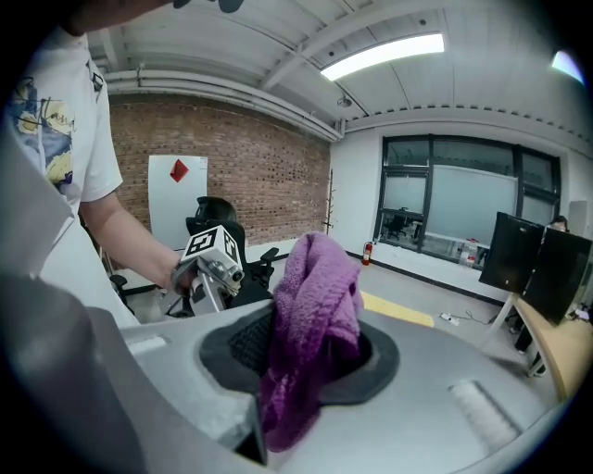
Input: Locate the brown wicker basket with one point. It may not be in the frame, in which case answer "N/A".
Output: N/A
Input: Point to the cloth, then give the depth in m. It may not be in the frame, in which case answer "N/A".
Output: 310,324, 0.07 m
